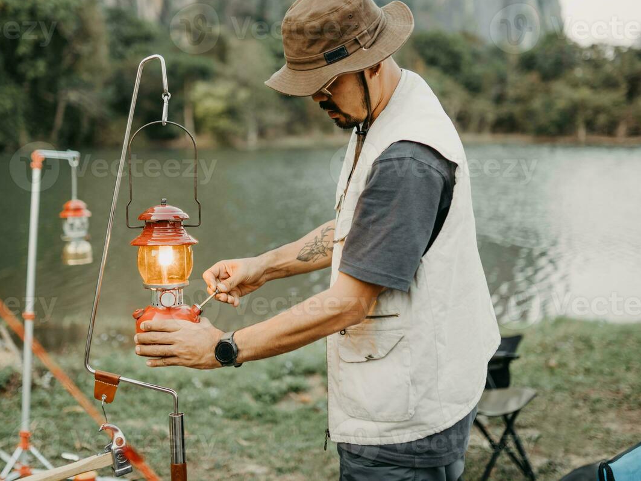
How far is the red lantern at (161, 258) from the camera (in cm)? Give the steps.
Edge pixels: (162, 199), (171, 318)
Actual span ≈ 34.7 cm
Span in pixels = √((171 - 162)² + (318 - 199)²) = 119 px
Focal length ≈ 620 px
Distance from the camera = focal length × actual span / span in pixels = 620 × 34.7 / 119 = 180.8 cm
